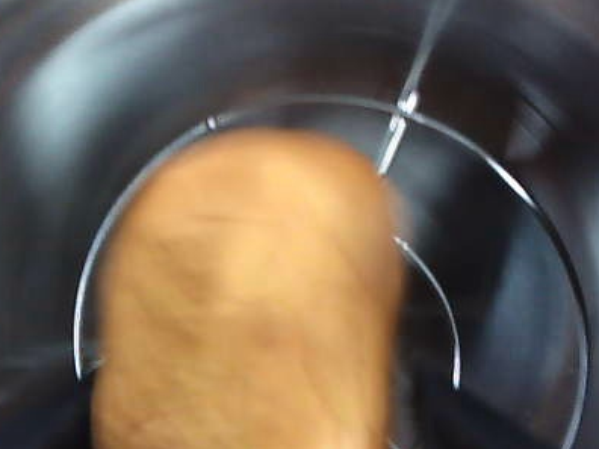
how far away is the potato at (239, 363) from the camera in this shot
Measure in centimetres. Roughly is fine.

~9 cm

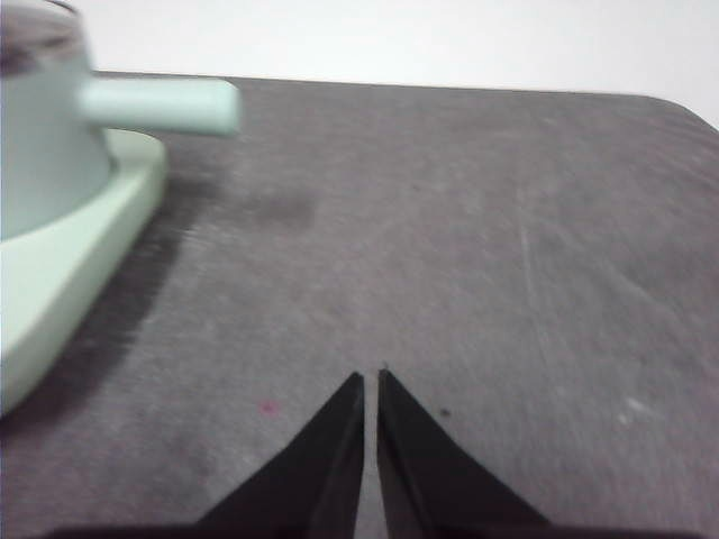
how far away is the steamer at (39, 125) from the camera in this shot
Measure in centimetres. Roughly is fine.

~25 cm

